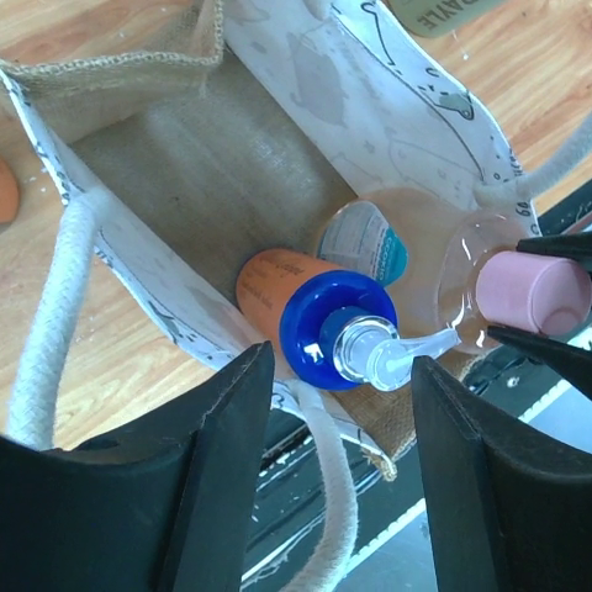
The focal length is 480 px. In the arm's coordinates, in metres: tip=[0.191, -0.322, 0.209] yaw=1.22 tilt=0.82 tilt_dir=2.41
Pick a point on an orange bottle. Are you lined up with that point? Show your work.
Orange bottle: at (337, 331)
Spot straight below the gripper: (286, 322)
Offset right in the image ≈ 0.015 m
Offset up in the image ≈ 0.000 m
Image right, in the arm's axes = (cos(yaw), sin(yaw)) = (cos(1.22), sin(1.22)) = (0.344, 0.939)
Image up, in the arm's axes = (-sin(yaw), cos(yaw)) = (-0.939, 0.344)
Move = offset right · image right + offset up · image up = 0.015 · (0.344, 0.939) + 0.000 · (-0.939, 0.344) = (0.005, 0.014) m
Goal = tip + move = (0.191, -0.322) + (0.005, 0.014) = (0.196, -0.308) m
Distance to move = √(0.005² + 0.014²) = 0.015 m
Lined up (within 0.02 m)? 0.015 < 0.02, so yes
